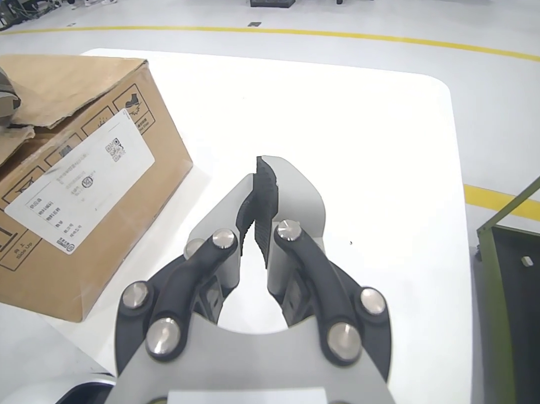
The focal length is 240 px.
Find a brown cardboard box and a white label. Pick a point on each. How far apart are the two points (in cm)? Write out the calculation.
Brown cardboard box: at (76, 154), depth ≈ 19.1 cm
White label: at (62, 207), depth ≈ 18.9 cm
Gap in the image plane ≈ 4.4 cm
Depth gap = 19.1 - 18.9 = 0.2 cm
Total distance = sqrt(gap in the image plane^2 + depth gap^2) = sqrt(4.4^2 + 0.2^2) = 4.4 cm
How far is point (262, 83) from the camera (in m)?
0.49
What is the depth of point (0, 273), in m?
0.15
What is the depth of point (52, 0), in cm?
392.0
